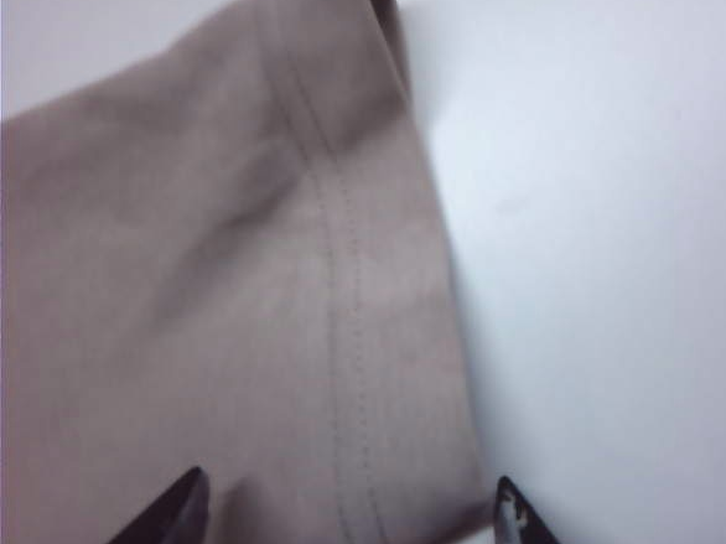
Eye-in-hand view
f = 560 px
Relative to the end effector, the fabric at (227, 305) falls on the left.
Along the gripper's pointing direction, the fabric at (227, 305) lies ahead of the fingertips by 4.8 centimeters.
